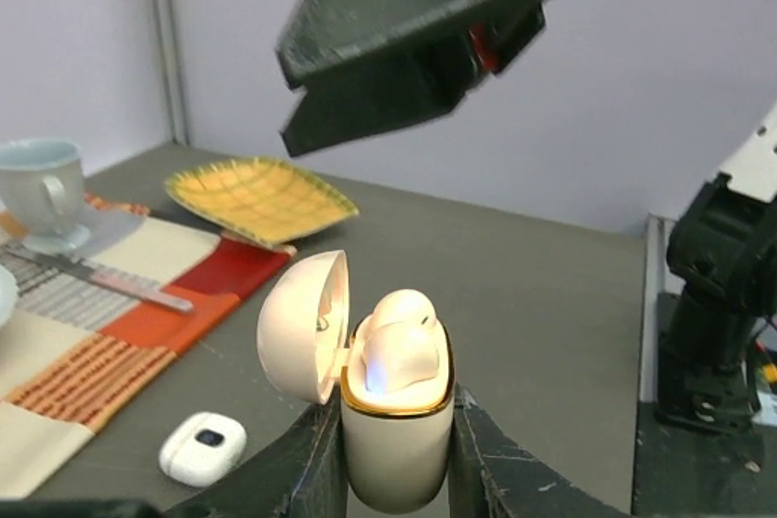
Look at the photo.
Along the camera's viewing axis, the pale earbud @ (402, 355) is 4.3 inches out.
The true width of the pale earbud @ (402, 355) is 0.5 inches.
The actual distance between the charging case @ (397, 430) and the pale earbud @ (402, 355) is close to 0.5 inches.
